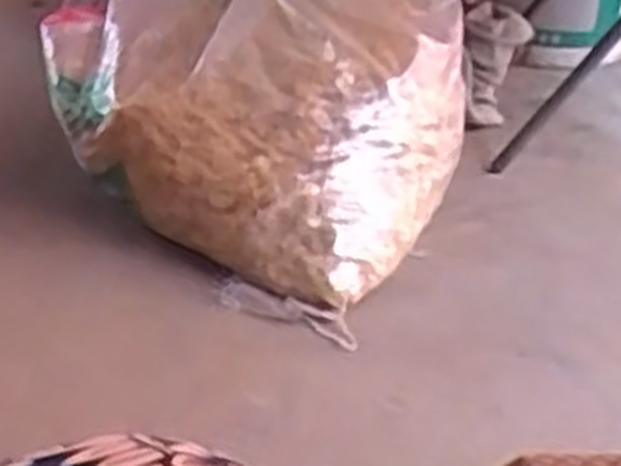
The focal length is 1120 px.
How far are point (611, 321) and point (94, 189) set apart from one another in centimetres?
58.8

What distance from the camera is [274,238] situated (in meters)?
1.118

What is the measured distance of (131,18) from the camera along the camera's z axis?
1397mm

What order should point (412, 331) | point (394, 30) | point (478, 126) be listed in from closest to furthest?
point (412, 331) → point (394, 30) → point (478, 126)

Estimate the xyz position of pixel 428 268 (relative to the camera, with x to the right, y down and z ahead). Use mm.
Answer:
(125, 39, 1212)

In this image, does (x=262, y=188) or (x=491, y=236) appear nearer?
(x=262, y=188)

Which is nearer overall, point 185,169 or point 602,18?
point 185,169

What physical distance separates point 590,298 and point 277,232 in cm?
34.5

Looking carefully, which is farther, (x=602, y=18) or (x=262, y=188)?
(x=602, y=18)

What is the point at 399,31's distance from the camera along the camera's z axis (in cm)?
125.6

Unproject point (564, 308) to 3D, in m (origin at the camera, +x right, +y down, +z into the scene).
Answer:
(0.263, 0.079, 1.187)

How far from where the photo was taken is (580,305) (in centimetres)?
119.4

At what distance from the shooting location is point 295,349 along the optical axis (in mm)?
1075

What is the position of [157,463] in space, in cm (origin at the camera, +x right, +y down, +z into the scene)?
(-4.2, 6.3, 30.1)

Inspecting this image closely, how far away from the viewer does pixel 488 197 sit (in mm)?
1382

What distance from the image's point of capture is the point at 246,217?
1119 mm

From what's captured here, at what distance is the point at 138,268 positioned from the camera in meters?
1.188

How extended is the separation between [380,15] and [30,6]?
1036mm

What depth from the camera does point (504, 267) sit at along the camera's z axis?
1.228 meters

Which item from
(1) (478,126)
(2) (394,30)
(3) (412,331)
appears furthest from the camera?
(1) (478,126)

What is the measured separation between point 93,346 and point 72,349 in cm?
2.2

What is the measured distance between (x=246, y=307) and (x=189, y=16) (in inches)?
16.55

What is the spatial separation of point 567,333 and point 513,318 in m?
0.057
